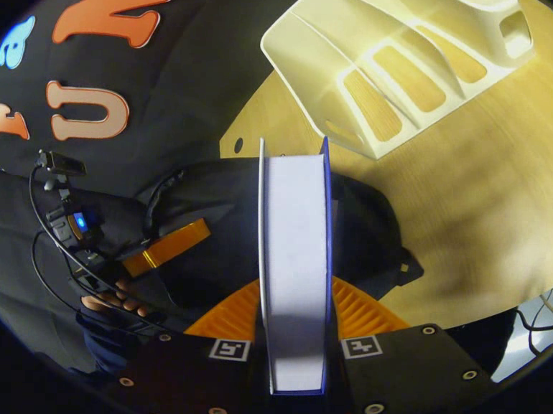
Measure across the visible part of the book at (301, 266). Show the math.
Real span ≈ 3.6 cm
Opposite edges: (258, 266), (332, 266)
Apparent span = 332 − 258 = 74 px
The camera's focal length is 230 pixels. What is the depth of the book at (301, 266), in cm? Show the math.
Distance = focal length × real span / apparent span = 230 × 3.6 / 74 = 11.2 cm
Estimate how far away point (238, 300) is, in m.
0.108
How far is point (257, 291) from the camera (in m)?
0.119
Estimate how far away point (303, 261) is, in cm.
10.6
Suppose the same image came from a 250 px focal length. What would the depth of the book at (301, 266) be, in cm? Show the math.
Distance = focal length × real span / apparent span = 250 × 3.6 / 74 = 12.2 cm
